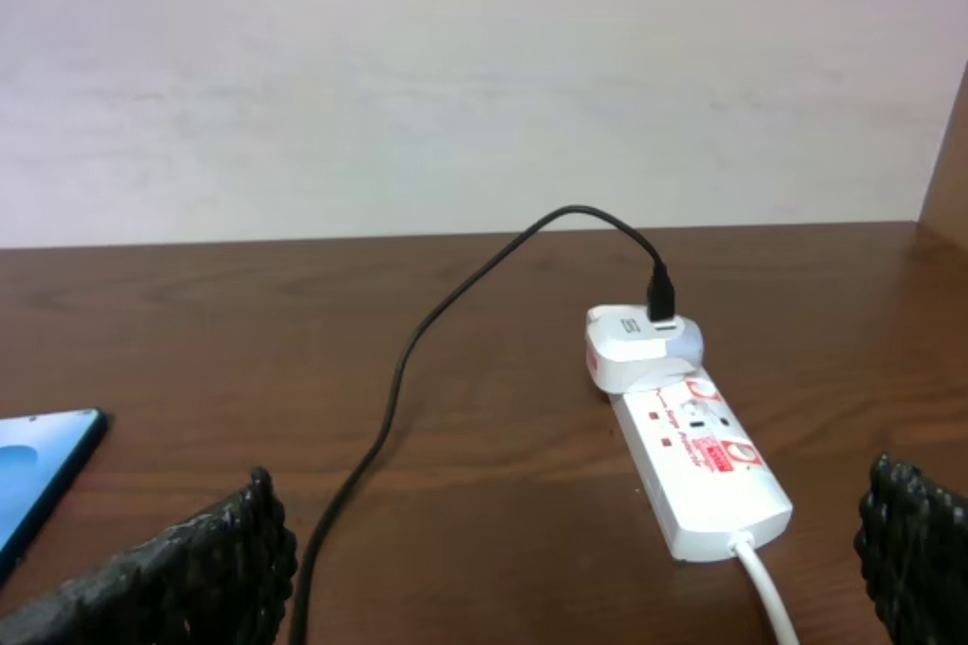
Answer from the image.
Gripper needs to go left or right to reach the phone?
Left, judging by the image.
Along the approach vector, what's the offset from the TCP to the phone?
Approximately 0.19 meters.
